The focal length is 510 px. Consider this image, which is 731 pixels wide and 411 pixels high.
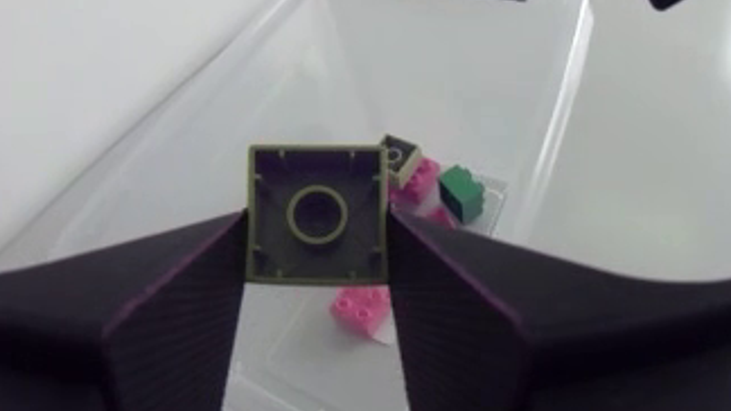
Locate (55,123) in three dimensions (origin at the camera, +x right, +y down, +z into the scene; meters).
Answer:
(-0.323, -0.073, 0.460)

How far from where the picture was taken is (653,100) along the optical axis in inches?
16.35

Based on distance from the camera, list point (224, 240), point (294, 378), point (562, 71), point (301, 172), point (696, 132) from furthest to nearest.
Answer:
point (696, 132) → point (294, 378) → point (562, 71) → point (301, 172) → point (224, 240)

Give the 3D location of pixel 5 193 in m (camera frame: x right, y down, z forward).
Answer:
(-0.375, 0.007, 0.445)

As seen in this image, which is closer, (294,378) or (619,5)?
(294,378)

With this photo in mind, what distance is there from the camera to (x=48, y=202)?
493mm

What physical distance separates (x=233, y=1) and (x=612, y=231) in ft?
1.620

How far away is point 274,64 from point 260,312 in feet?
0.604

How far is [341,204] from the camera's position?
12.0 cm

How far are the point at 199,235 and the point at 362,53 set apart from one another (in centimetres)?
30.4

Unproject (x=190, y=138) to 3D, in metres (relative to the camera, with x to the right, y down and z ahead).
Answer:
(-0.094, -0.034, 0.264)

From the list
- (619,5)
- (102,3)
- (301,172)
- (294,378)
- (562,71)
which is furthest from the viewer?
(619,5)

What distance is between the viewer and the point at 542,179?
201 millimetres

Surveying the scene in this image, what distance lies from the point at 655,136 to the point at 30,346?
1.504ft

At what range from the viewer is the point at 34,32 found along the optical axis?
0.396 m

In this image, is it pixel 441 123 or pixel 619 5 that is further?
pixel 619 5

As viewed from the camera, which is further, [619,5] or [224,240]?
[619,5]

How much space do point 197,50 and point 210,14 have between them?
0.047 m

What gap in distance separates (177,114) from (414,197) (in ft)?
0.652

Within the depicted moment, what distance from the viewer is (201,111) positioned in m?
0.266

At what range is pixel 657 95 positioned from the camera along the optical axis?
1.364 ft

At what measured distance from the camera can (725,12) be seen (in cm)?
45.3

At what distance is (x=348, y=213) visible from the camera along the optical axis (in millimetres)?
122
